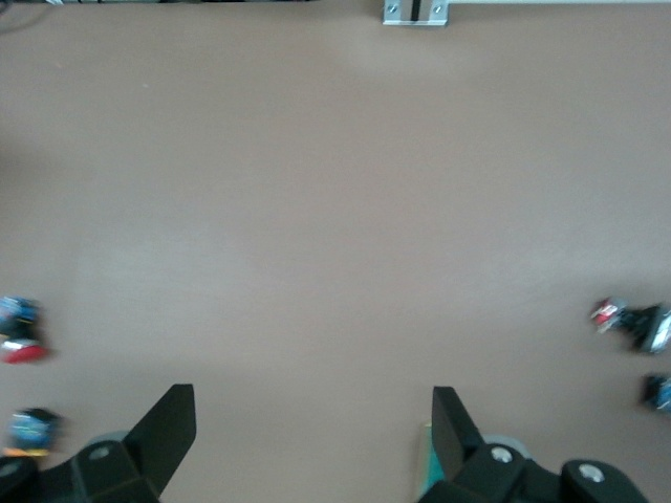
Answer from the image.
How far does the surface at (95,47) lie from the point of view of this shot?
About 22.3 inches from the camera.
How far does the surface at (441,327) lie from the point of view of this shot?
About 18.3 inches from the camera.
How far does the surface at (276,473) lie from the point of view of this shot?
About 17.8 inches from the camera.
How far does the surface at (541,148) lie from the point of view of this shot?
About 19.1 inches from the camera.
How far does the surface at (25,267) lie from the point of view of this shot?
About 20.6 inches from the camera.
